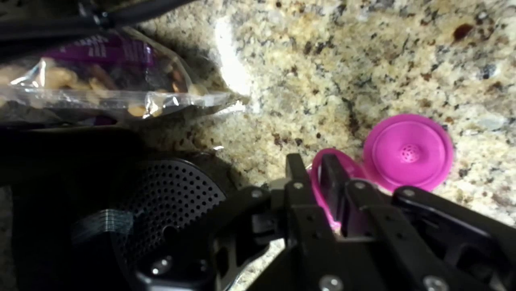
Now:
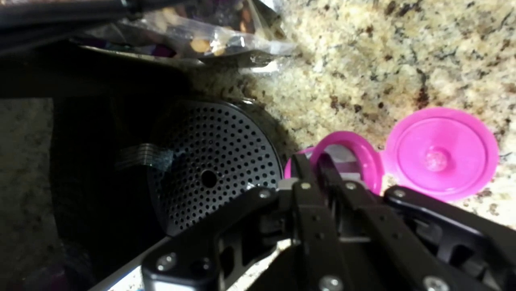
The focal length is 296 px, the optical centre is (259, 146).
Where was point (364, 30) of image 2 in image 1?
[289, 71]
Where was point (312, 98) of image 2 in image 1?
[257, 139]
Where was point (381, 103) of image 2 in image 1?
[318, 134]
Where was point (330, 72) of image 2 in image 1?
[268, 112]
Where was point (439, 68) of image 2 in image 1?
[360, 94]
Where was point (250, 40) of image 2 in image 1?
[184, 98]
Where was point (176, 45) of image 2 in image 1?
[114, 114]
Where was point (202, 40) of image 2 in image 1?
[137, 106]
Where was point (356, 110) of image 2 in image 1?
[298, 144]
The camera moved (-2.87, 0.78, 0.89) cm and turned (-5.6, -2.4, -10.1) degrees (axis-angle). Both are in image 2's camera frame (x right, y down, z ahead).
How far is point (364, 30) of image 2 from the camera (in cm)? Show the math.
Same point in image 1: (289, 71)
Lens distortion: small
With the camera's turn undone = (289, 71) rotated by (5.6, 2.4, 10.1) degrees = (318, 47)
Disparity in x = 318 - 364 = -46 px
Pixels from centre = 318 - 259 = 59 px
Depth = (focal length * move right - pixels from centre * move ahead) / disparity = (296 * (-2.87) - 59 * 0.89) / (-46) = (-849.52 - 52.51) / (-46) = -902.03 / (-46) = 19.6 cm
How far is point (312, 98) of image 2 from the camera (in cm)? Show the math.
Same point in image 1: (257, 139)
Lens distortion: small
With the camera's turn undone = (257, 139) rotated by (5.6, 2.4, 10.1) degrees = (273, 111)
Disparity in x = 273 - 312 = -39 px
Pixels from centre = 273 - 259 = 14 px
Depth = (focal length * move right - pixels from centre * move ahead) / disparity = (296 * (-2.87) - 14 * 0.89) / (-39) = (-849.52 - 12.46) / (-39) = -861.98 / (-39) = 22.1 cm
